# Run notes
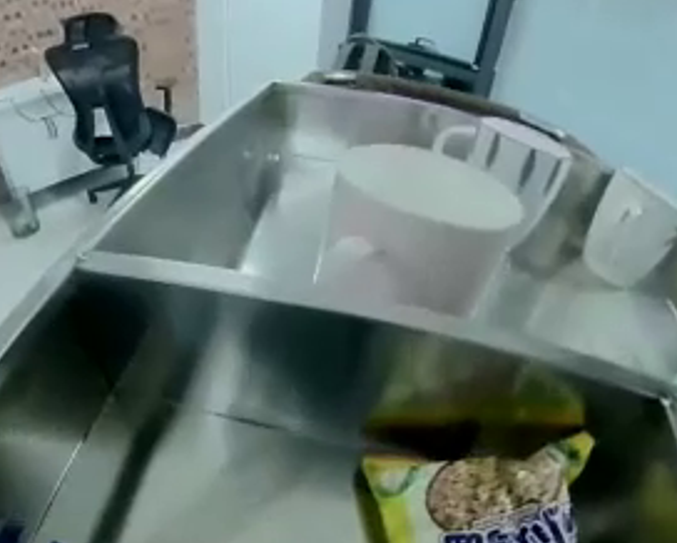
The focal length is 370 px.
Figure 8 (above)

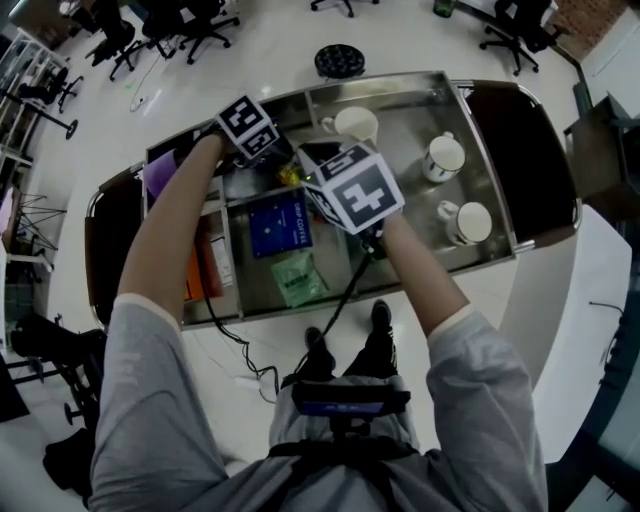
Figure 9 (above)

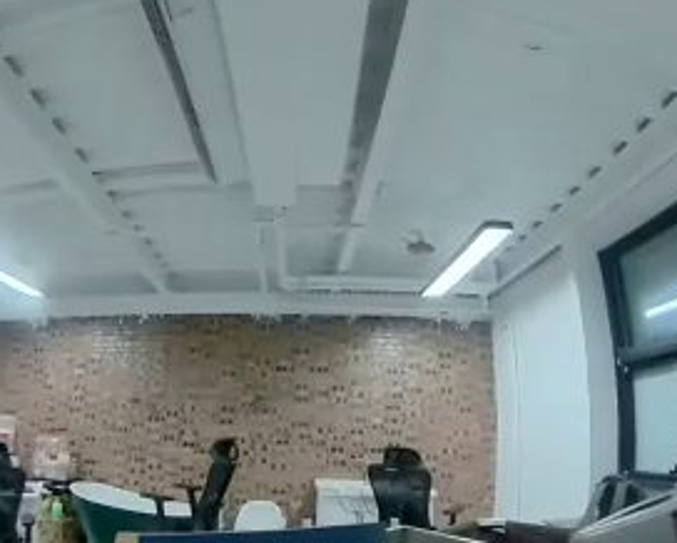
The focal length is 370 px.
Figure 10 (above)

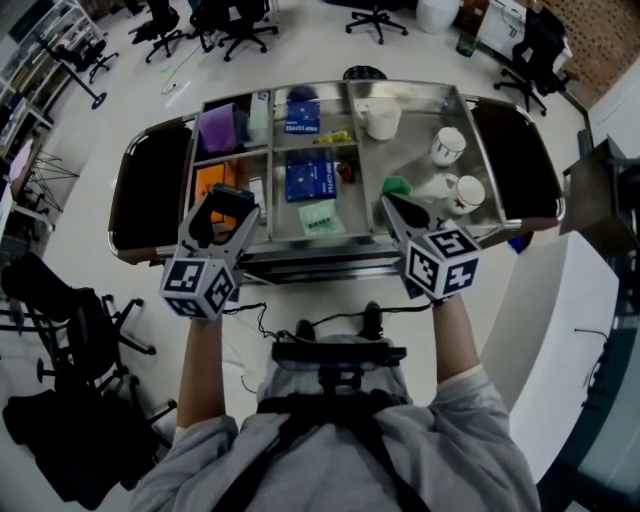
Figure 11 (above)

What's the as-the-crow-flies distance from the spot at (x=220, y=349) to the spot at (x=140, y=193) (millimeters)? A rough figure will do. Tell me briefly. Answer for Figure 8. Around 86 mm, point to point.
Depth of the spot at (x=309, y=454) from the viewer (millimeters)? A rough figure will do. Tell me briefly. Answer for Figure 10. Close to 3180 mm.
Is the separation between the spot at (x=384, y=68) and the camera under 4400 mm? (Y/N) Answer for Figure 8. Y.
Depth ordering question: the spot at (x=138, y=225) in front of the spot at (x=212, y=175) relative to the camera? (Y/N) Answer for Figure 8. Y.
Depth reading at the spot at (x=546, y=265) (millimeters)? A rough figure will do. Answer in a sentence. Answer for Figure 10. The spot at (x=546, y=265) sits about 3181 mm away.
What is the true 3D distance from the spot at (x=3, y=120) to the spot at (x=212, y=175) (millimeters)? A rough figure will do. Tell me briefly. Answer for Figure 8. Just about 2578 mm.
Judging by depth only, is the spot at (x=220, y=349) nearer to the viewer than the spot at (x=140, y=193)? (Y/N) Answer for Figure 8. Y.
